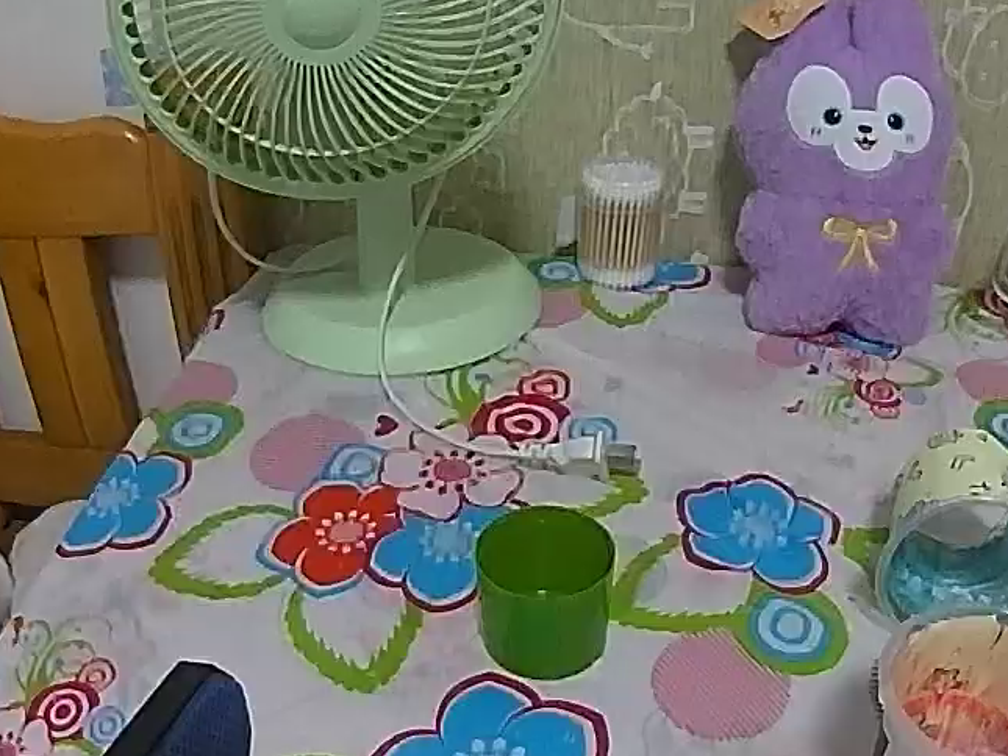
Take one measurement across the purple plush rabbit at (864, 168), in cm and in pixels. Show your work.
Actual size: about 13.1 cm
Edge pixels: (741, 168), (949, 168)
Apparent size = 949 - 741 = 208 px
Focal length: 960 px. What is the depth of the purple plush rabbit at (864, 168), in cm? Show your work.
Distance from the camera = focal length * actual size / apparent size = 960 * 13.1 / 208 = 60.5 cm
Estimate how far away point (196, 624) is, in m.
0.36
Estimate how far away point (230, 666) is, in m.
0.34
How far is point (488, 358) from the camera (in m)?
0.56
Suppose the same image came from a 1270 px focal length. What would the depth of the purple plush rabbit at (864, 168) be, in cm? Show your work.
Distance from the camera = focal length * actual size / apparent size = 1270 * 13.1 / 208 = 80.0 cm
